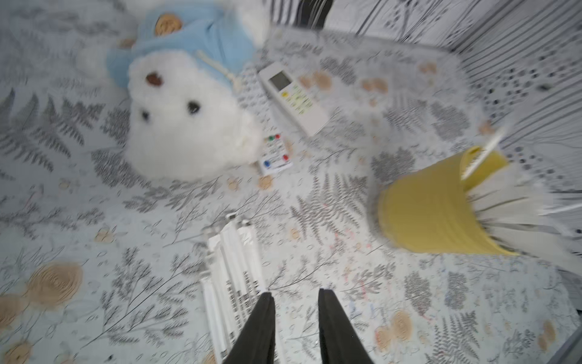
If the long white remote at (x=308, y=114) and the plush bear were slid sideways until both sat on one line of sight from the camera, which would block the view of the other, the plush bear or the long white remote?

The plush bear.

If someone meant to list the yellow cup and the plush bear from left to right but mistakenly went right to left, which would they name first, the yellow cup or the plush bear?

The yellow cup.

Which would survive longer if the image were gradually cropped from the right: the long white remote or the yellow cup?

The long white remote.

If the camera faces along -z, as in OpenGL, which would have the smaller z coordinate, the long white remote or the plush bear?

The long white remote.

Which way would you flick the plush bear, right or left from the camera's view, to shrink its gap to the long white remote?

Right.

